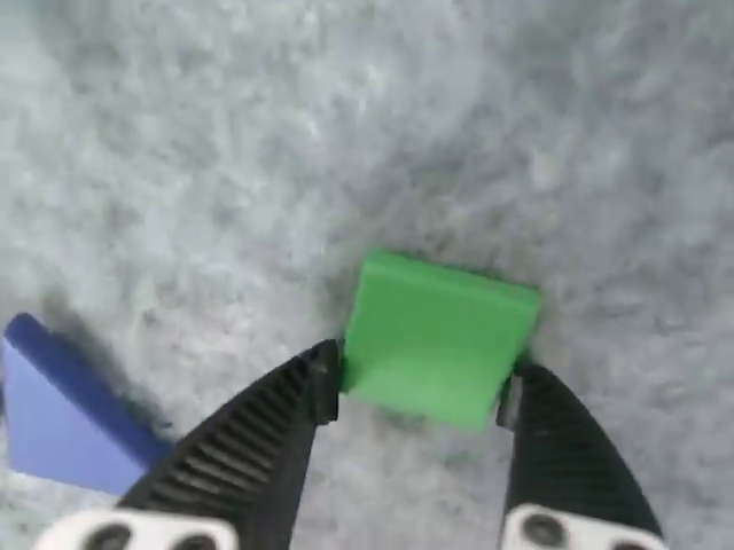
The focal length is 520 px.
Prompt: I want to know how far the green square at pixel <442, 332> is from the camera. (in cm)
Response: Looks like 10.9 centimeters.

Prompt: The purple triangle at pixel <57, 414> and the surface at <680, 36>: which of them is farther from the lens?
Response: The purple triangle at pixel <57, 414> is farther.

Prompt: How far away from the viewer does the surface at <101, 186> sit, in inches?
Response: Depth: 4.1 inches.

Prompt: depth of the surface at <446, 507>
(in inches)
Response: About 5.7 inches from the camera.

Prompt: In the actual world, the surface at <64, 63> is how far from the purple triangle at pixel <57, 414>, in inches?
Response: Looks like 3.1 inches.

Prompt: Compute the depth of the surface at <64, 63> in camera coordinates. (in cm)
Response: Looks like 9.2 centimeters.

